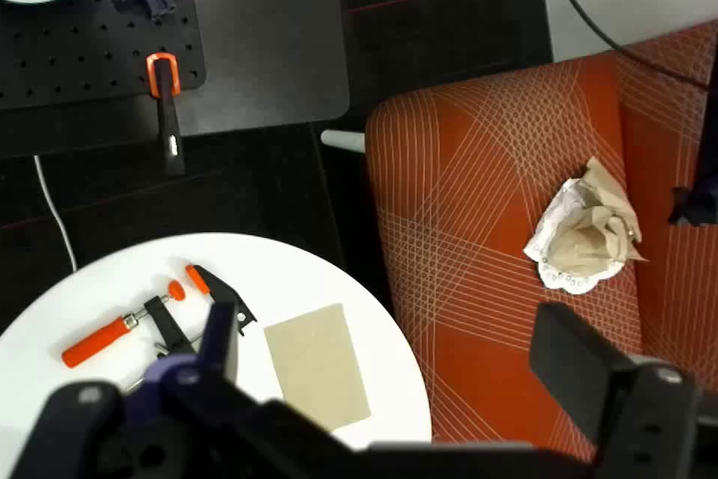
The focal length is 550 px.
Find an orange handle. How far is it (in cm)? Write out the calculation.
Position in the image: (112, 332)
Endpoints: (64, 362), (125, 324)
Size in the image = sqrt((125 - 64)^2 + (362 - 324)^2) = 72 px
Real size ≈ 7.8 cm
Distance = focal length * real size / size in the image = 550 * 7.8 / 72 = 59.6 cm
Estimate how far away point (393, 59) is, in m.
1.42
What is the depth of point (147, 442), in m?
0.11
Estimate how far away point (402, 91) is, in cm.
143.5
